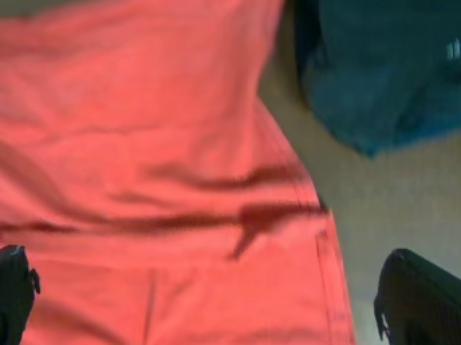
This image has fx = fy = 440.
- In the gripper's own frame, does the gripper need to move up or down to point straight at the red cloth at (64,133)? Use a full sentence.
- In the end effector's frame, the vertical direction toward the red cloth at (64,133) is down.
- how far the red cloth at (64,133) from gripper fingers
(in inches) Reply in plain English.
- Straight-line range from the fingertips to the red cloth at (64,133): 13.7 in.
